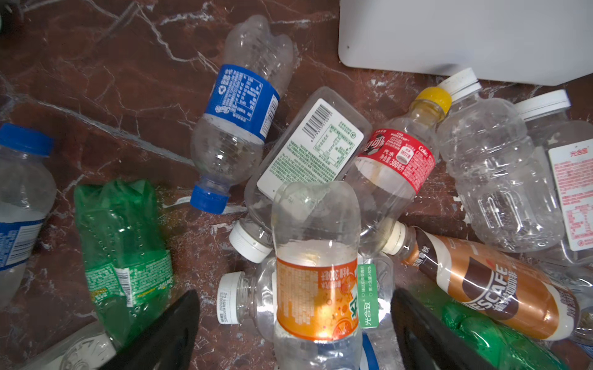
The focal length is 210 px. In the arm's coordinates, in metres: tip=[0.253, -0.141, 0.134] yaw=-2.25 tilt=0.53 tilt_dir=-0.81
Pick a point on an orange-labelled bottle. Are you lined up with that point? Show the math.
Orange-labelled bottle: at (317, 298)
Spot straight below the gripper: (289, 277)
Offset right in the picture ≈ 0.016 m
Offset up in the picture ≈ -0.010 m
Picture right, in the arm's axes = (cos(yaw), sin(yaw)) = (cos(-2.25), sin(-2.25)) = (-0.628, -0.778)
Picture up, in the arm's axes = (-sin(yaw), cos(yaw)) = (0.778, -0.628)
Move = offset right × picture right + offset up × picture up = 0.016 × (-0.628, -0.778) + (-0.010) × (0.778, -0.628) = (-0.018, -0.006) m
Goal = tip + move = (0.253, -0.141) + (-0.018, -0.006) = (0.235, -0.147) m
Distance to move = √((-0.018)² + (-0.006)²) = 0.019 m
Lined up (within 0.02 m)? 0.019 < 0.02, so yes
